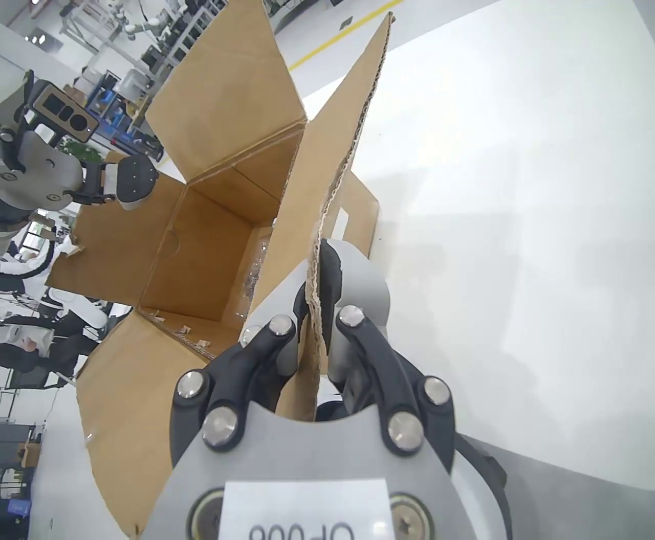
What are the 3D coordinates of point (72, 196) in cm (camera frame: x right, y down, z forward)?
(-23.9, -6.5, 22.8)

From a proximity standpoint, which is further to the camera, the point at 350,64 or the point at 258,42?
the point at 350,64

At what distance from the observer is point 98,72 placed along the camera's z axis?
3.947 metres

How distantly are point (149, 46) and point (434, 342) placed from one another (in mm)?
5730

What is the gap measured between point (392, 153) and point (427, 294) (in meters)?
0.221

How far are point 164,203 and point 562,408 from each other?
526mm

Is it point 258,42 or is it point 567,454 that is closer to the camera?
point 567,454

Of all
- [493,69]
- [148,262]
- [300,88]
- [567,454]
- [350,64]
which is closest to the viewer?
[567,454]

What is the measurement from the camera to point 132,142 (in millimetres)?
4574

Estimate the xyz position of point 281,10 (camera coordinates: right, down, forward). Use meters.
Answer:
(-0.399, -2.830, 2.558)

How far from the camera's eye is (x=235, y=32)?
21.7cm

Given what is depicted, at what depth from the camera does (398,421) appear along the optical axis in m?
0.055

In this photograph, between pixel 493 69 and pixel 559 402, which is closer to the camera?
pixel 559 402

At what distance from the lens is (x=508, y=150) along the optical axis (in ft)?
0.843

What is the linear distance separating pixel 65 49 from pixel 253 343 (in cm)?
659.2

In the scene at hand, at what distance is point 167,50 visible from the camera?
12.239 feet

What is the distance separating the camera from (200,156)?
35.7 centimetres

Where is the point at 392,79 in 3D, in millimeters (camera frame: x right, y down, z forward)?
(132, -322, 412)

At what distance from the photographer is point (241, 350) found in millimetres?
79

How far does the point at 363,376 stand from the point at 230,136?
32.7cm

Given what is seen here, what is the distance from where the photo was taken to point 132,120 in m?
4.391

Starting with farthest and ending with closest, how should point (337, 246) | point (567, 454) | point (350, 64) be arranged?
1. point (350, 64)
2. point (567, 454)
3. point (337, 246)

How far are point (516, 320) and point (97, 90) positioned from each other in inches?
253.07
